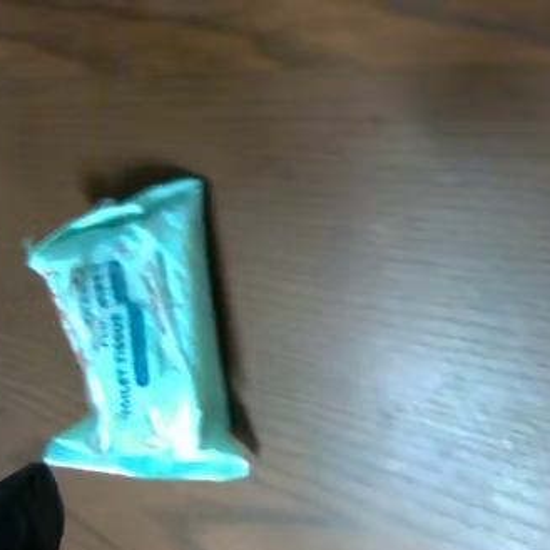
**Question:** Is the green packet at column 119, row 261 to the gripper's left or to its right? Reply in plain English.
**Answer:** Left, I think.

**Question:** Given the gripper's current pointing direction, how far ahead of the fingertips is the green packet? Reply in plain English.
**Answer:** Approx. 4.7 in.

